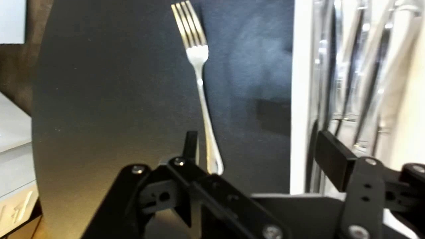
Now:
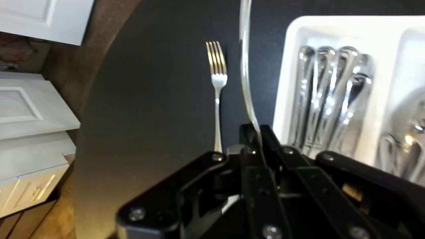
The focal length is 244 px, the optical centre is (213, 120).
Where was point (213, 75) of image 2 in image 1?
[188, 49]
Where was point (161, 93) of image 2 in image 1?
[124, 85]
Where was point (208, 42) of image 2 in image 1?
[174, 5]
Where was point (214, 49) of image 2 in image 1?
[184, 12]
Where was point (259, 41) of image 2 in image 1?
out of view
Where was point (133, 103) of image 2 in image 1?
[90, 104]
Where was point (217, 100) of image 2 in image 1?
[199, 81]
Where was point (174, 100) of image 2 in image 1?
[143, 91]
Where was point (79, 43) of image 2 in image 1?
[21, 41]
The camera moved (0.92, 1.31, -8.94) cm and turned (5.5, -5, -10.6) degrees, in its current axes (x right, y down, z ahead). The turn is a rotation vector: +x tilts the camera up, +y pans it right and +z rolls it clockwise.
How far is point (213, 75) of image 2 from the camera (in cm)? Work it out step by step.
Match in image 1: (188, 49)
Lens distortion: small
With the camera's turn undone = (188, 49) rotated by (-5.5, 5, 10.6) degrees = (221, 73)
Shift in x = 221 - 213 = 8 px, too small to triangulate
Estimated depth: about 36.1 cm
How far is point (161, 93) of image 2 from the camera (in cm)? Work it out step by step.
Match in image 1: (124, 85)
Lens distortion: small
With the camera's turn undone = (124, 85) rotated by (-5.5, 5, 10.6) degrees = (154, 96)
Shift in x = 154 - 161 = -7 px, too small to triangulate
Estimated depth: about 41.2 cm
